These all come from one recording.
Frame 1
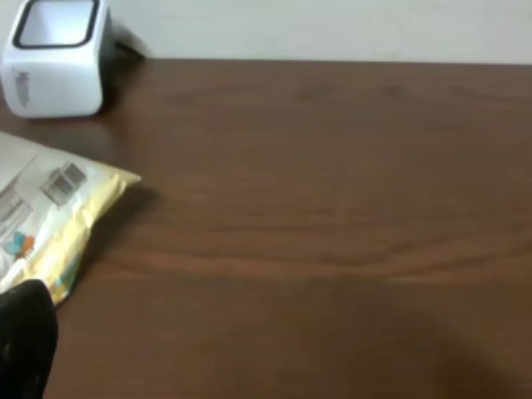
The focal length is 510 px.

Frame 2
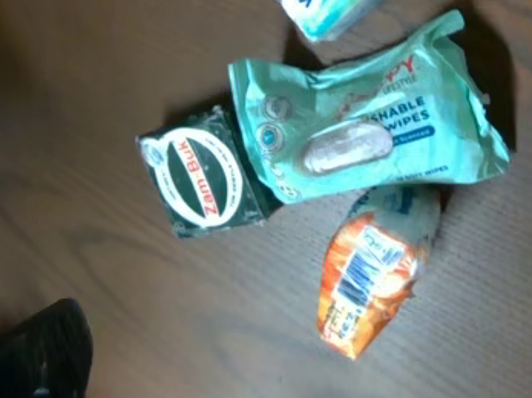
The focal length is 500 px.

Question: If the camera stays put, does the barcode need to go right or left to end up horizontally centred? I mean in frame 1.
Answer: Right.

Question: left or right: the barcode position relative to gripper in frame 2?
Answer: Right.

